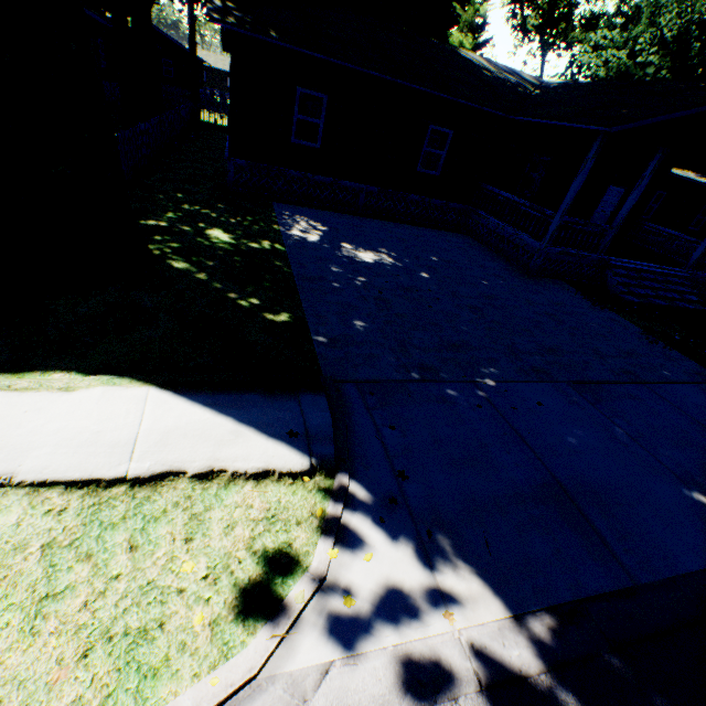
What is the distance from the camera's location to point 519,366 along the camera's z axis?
22.4 ft

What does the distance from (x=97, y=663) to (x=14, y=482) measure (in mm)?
1700

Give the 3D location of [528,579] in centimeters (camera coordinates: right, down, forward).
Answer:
(167, 215, 336)

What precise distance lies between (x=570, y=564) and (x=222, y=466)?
366 centimetres

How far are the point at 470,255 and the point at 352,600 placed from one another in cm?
1225

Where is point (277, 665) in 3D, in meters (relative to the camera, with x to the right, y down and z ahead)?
(-0.53, 2.18, 2.46)

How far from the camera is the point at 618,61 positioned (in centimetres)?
3356

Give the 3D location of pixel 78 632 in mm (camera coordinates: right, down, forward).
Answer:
(-1796, 1832, 2312)

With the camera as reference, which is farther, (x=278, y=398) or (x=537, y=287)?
(x=537, y=287)

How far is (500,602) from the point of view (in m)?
3.13

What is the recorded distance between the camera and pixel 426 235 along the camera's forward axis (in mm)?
13883

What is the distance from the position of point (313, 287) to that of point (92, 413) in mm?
4861

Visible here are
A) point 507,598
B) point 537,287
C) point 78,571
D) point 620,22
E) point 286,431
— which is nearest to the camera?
point 78,571

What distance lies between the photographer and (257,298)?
265 inches

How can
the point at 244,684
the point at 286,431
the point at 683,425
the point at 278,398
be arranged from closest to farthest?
1. the point at 244,684
2. the point at 286,431
3. the point at 278,398
4. the point at 683,425

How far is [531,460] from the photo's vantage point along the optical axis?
4.64m

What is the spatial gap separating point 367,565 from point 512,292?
9.35 meters

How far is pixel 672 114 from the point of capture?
9.56 m

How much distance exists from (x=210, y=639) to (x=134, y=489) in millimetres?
1428

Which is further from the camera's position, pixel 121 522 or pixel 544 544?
pixel 544 544

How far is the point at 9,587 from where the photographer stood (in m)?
2.42

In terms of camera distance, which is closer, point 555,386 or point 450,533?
point 450,533

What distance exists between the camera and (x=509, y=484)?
166 inches
